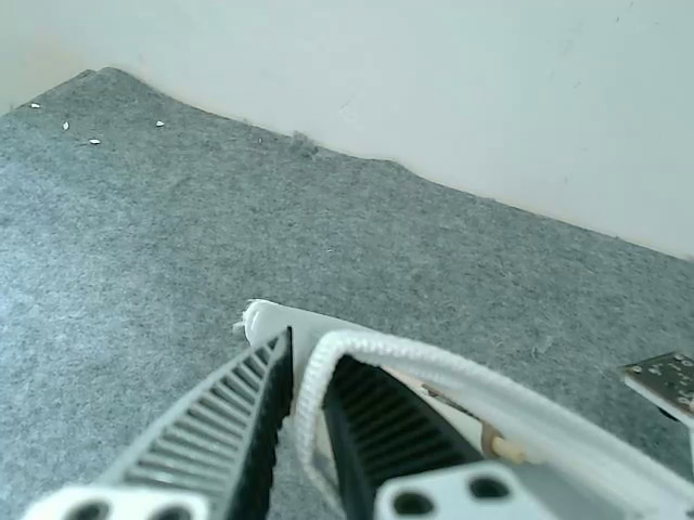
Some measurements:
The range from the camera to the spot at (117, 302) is 328 millimeters.
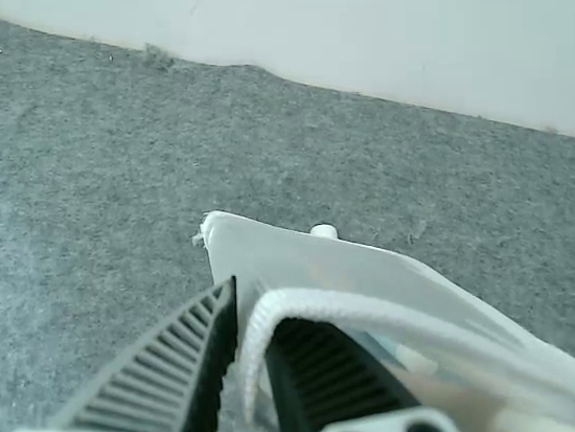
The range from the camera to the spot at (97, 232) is 306 millimeters.
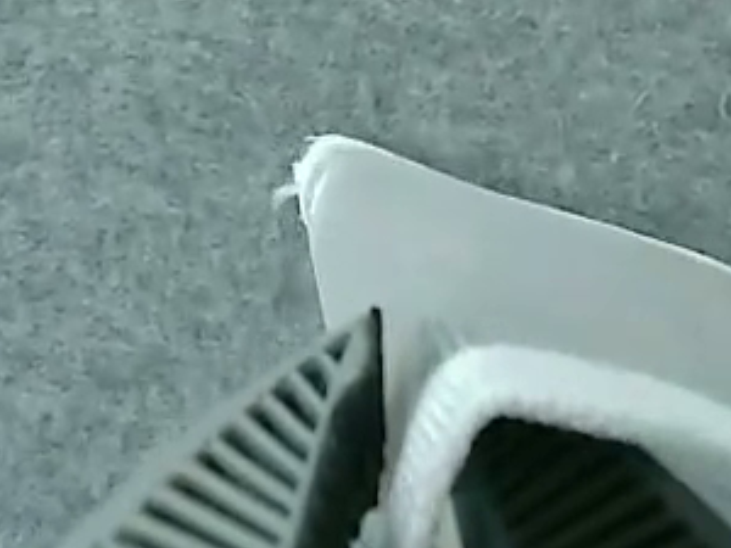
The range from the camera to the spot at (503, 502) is 104 millimeters.
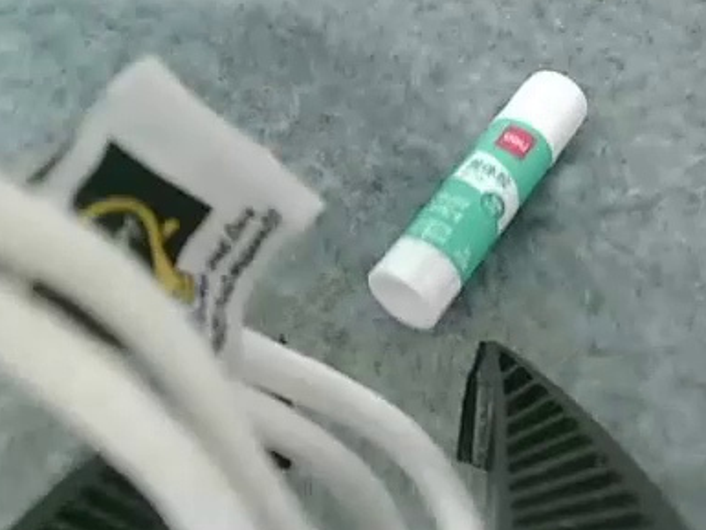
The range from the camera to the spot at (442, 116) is 242 millimeters.
